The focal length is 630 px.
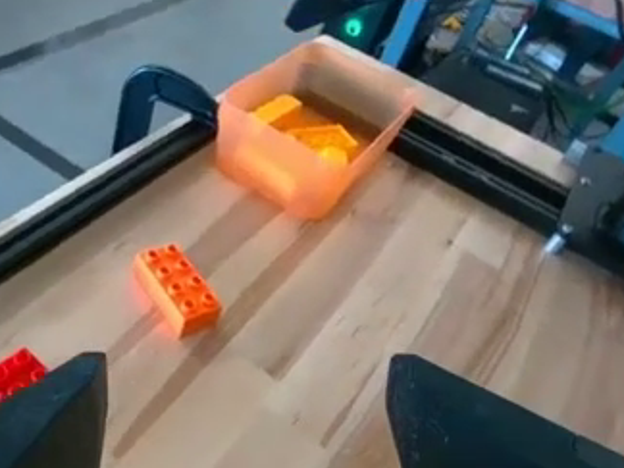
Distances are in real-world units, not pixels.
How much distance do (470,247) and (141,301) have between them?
306mm

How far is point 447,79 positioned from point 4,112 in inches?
57.92

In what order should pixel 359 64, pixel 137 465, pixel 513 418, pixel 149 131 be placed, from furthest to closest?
pixel 359 64 > pixel 149 131 > pixel 137 465 > pixel 513 418

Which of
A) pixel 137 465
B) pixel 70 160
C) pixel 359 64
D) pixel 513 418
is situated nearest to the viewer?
pixel 513 418

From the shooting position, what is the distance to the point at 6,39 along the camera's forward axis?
87.37 inches

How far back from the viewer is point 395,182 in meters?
0.62

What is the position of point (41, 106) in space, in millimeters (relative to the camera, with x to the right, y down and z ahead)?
(-895, -426, 1980)

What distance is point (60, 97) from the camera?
2.05 m

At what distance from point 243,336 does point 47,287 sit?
0.444ft

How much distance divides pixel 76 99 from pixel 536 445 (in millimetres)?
2214

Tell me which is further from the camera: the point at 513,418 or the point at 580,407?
the point at 580,407

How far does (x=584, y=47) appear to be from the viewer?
8.041ft

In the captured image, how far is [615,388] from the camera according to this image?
50.4 centimetres

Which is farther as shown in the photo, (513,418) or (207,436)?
(207,436)

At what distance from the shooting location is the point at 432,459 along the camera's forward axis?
9.3 centimetres

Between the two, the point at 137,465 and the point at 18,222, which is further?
the point at 18,222

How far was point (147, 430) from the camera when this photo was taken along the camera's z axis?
0.34 meters

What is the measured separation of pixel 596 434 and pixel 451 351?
0.358 ft

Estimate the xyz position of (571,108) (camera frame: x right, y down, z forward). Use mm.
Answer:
(955, -465, 2584)

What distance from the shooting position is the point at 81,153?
186.2cm

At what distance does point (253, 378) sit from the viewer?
39.5cm

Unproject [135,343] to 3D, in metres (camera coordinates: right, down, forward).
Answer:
(-0.112, 0.070, 0.382)

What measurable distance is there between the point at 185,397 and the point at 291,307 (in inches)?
4.54
